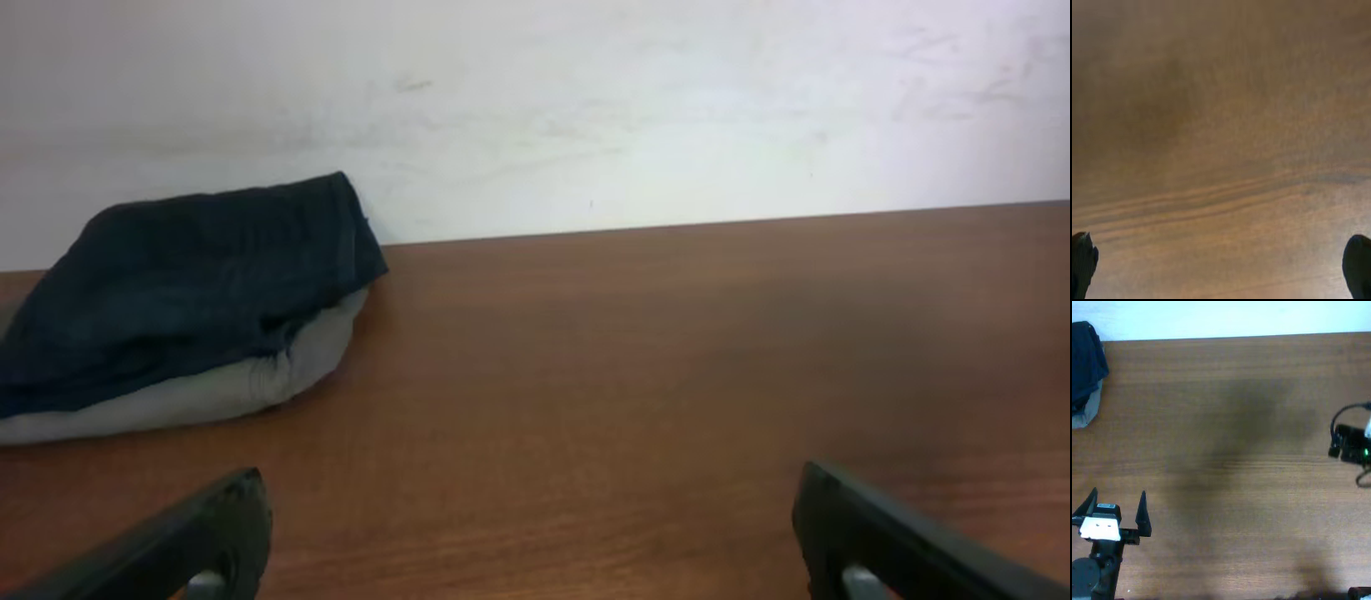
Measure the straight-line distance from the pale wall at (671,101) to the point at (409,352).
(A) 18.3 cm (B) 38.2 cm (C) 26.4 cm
(B) 38.2 cm
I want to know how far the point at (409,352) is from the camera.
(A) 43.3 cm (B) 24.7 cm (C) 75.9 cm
(A) 43.3 cm
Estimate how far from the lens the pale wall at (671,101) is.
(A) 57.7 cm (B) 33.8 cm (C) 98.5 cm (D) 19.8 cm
(A) 57.7 cm
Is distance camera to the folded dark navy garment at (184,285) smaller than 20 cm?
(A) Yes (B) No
(B) No
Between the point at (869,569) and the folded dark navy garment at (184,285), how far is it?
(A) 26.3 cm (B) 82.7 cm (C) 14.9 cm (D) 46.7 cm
(D) 46.7 cm
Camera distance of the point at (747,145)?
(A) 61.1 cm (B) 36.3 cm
(A) 61.1 cm
